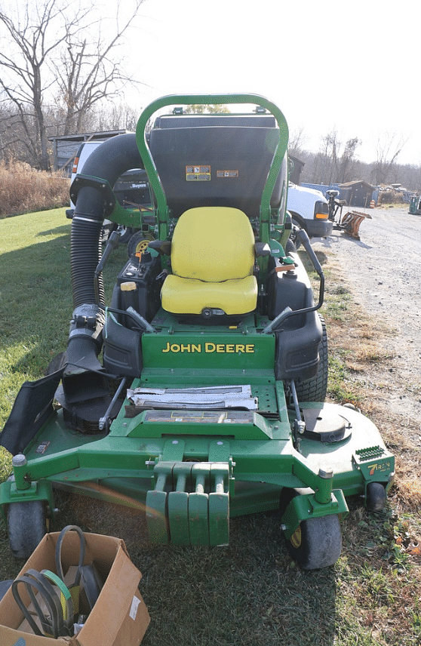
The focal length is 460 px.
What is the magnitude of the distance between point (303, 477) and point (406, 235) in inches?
581

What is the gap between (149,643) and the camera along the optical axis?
83.1 inches

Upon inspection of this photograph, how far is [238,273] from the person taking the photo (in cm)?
347

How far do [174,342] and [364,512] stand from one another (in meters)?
1.59

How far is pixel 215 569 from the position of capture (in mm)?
2488

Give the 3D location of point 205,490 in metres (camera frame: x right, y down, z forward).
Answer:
(-0.02, 0.85, 2.35)

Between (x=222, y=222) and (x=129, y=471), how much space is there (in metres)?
1.93

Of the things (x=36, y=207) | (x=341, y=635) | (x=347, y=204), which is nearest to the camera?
(x=341, y=635)

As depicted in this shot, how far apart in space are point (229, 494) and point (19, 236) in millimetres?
11316

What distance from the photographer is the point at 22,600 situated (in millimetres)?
1871

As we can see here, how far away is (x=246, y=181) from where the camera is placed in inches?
154

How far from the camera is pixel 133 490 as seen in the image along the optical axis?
2711 millimetres

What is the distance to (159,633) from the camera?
215cm

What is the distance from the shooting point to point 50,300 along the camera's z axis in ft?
21.9

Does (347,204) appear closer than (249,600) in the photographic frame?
No

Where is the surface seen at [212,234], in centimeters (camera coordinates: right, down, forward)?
(1, -66, 346)

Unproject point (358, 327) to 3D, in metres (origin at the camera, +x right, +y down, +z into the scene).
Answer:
(1.88, 0.05, 5.91)

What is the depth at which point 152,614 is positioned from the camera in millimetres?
2240

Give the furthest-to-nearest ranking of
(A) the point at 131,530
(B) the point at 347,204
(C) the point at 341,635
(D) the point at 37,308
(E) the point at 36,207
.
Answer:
1. (B) the point at 347,204
2. (E) the point at 36,207
3. (D) the point at 37,308
4. (A) the point at 131,530
5. (C) the point at 341,635

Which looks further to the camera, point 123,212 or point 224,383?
point 123,212

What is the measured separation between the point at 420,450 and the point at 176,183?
2.87 metres

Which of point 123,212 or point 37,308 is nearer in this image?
point 123,212

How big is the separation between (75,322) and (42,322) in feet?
6.90
